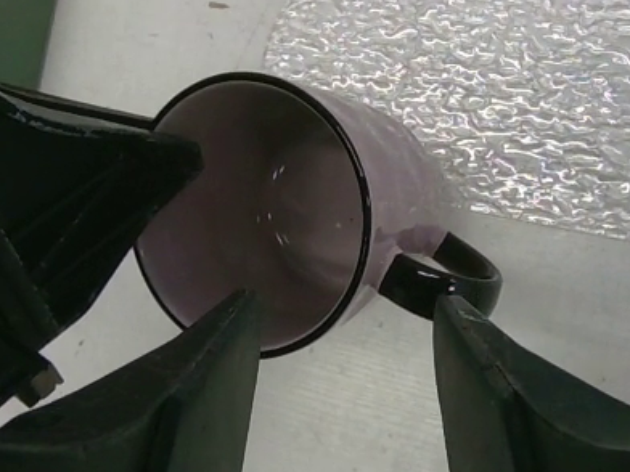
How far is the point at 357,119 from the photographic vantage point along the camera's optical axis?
20.4 cm

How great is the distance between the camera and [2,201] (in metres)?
0.164

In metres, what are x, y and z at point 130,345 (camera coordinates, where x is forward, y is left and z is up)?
(0.367, 0.104, -0.062)

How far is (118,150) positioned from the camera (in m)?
0.189

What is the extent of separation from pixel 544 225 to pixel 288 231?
4.69 inches

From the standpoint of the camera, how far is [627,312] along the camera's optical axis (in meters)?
0.275

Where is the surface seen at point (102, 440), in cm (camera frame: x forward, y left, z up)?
(6.4, 2.1, -2.0)

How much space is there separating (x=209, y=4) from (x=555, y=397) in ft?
1.044

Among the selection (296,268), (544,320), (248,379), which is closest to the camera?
(248,379)

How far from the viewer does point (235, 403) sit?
0.121 metres

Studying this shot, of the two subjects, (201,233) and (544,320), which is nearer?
(201,233)

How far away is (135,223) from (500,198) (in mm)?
171

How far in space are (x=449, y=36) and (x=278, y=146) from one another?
0.112 metres

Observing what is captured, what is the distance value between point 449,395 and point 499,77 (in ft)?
0.688

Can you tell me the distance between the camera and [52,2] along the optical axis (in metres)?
0.382

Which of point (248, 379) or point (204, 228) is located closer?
point (248, 379)

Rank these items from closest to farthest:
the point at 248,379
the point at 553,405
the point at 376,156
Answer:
the point at 553,405, the point at 248,379, the point at 376,156

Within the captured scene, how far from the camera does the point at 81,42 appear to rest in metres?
0.379

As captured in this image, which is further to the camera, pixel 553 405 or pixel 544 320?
pixel 544 320

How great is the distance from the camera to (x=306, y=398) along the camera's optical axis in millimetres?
329

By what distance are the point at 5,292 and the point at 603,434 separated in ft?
0.455

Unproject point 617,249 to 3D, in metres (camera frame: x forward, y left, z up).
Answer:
(0.276, -0.136, -0.006)

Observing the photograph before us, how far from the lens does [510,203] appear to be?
0.960ft
